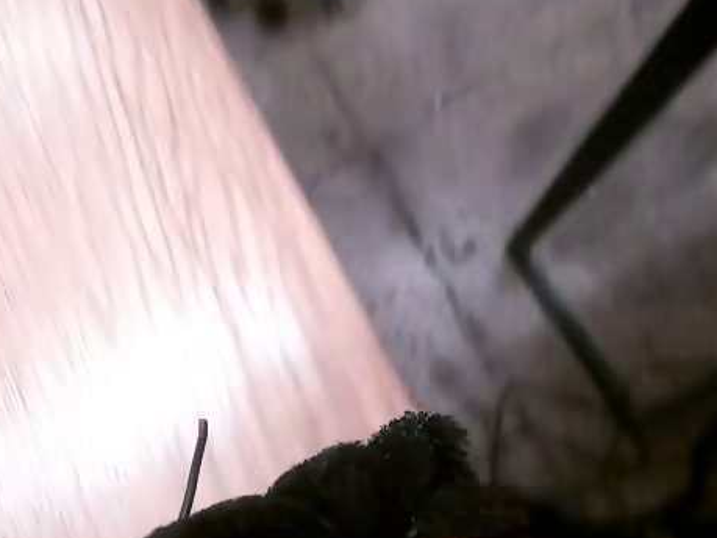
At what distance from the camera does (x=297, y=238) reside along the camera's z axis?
0.158 metres

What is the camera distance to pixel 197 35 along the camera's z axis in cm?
17.5

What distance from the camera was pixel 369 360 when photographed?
14.9 cm

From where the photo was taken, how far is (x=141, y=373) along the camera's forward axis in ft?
0.496
